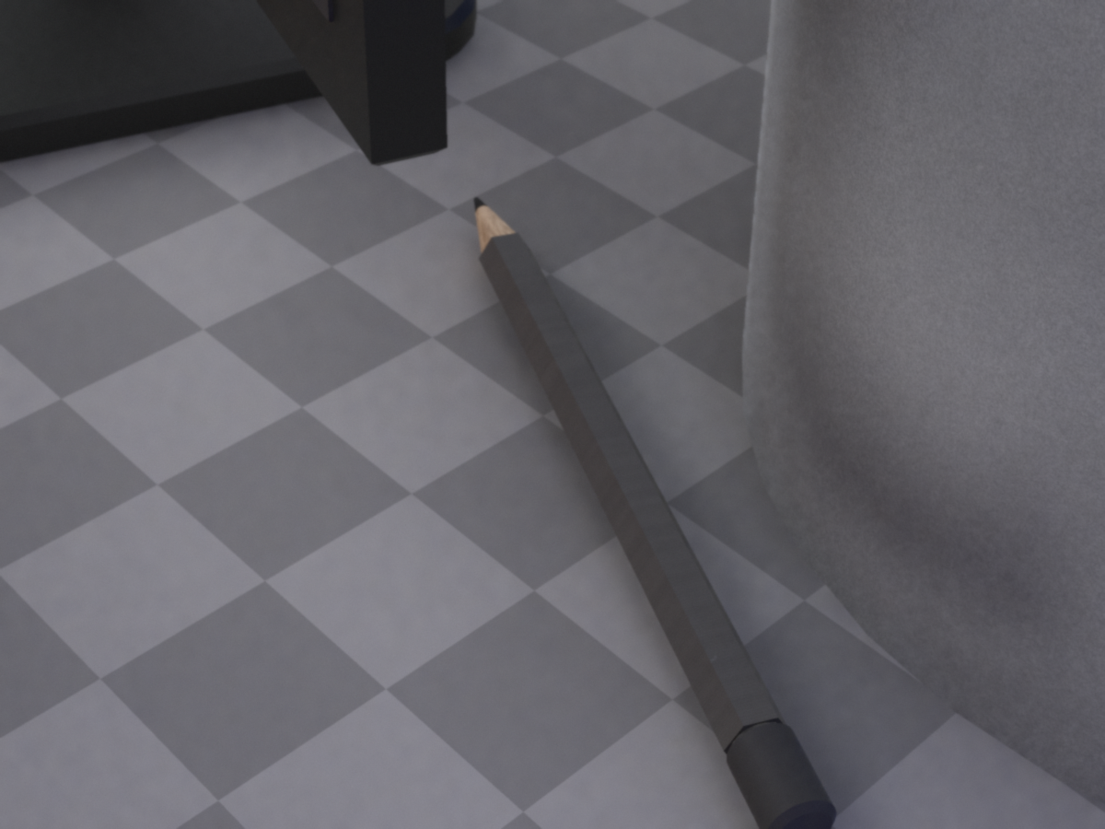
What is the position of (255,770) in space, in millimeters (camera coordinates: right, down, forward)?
(-39, 46, 229)

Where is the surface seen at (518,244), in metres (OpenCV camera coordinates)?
(-0.006, -0.030, 0.306)

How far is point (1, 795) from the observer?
22.5cm

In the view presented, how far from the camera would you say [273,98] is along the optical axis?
35.3 cm

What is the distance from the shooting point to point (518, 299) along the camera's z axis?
295 mm

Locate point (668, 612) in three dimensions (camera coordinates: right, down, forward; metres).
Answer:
(0.016, 0.027, 0.243)

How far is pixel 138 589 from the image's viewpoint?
253mm

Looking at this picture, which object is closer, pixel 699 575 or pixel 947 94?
pixel 947 94

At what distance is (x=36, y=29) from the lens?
1.175 feet

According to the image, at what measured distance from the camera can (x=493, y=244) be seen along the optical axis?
306mm

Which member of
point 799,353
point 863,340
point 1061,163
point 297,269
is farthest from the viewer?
point 297,269

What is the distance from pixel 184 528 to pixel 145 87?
11.5 cm

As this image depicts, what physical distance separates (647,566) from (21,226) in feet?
0.474

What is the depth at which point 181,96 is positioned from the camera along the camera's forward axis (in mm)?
344

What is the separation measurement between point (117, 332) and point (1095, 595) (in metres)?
0.169

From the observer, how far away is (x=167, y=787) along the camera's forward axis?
22.7cm

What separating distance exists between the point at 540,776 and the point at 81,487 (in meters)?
0.089

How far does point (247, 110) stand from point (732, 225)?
0.102m

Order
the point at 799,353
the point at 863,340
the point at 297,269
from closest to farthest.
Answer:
the point at 863,340, the point at 799,353, the point at 297,269

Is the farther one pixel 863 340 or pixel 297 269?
pixel 297 269

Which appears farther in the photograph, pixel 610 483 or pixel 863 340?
pixel 610 483

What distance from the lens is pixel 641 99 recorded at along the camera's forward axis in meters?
0.362
